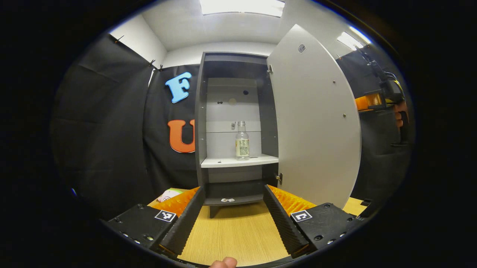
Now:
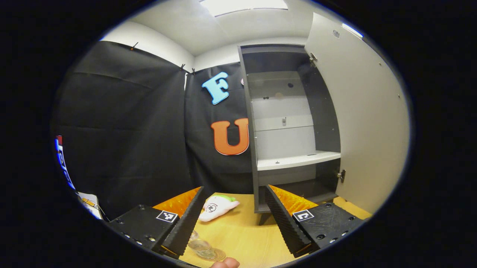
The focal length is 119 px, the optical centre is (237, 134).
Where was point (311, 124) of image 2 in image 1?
[259, 129]
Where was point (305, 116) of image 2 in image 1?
[254, 122]
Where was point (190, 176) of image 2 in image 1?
[147, 172]
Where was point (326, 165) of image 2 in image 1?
[268, 166]
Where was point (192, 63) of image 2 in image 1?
[162, 58]
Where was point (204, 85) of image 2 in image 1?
[167, 83]
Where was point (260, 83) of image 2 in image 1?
[217, 88]
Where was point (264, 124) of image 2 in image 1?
[214, 126]
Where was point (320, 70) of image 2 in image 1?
[272, 83]
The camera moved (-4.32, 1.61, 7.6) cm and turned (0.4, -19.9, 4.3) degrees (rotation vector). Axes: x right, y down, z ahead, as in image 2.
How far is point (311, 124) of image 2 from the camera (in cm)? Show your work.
Match in image 1: (259, 129)
Lens distortion: too large to triangulate
Depth ≈ 59.1 cm
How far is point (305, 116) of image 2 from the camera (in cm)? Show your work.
Match in image 1: (254, 122)
Lens distortion: too large to triangulate
Depth ≈ 60.1 cm
